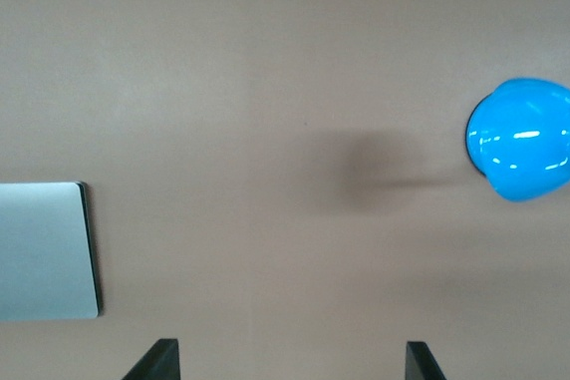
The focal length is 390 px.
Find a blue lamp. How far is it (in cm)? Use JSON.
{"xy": [543, 141], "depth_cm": 32.3}
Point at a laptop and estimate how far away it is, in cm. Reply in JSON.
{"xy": [45, 252], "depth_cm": 57.5}
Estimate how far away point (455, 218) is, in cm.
60.3
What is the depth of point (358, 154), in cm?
58.0
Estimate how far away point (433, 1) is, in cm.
54.9
